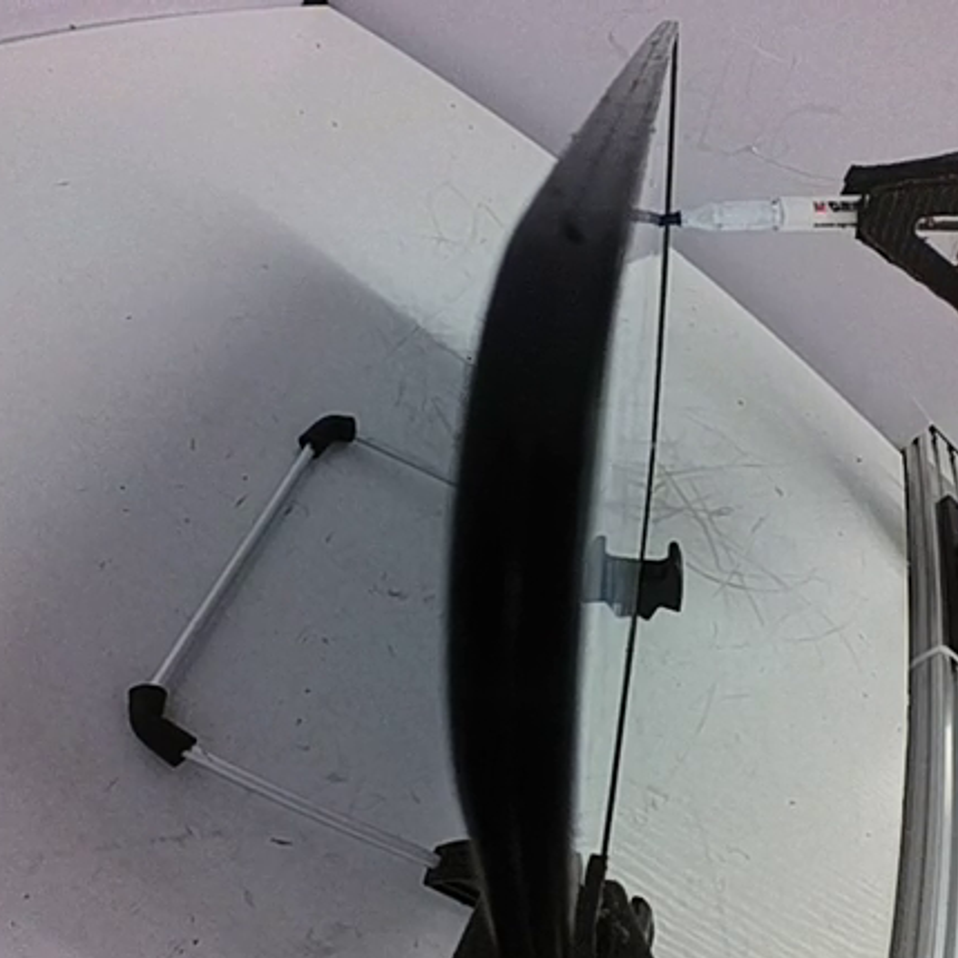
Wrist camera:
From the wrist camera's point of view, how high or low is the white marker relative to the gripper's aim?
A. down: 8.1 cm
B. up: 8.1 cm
B
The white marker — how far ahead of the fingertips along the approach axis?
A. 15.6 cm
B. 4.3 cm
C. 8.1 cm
A
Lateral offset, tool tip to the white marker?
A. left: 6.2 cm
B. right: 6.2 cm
B
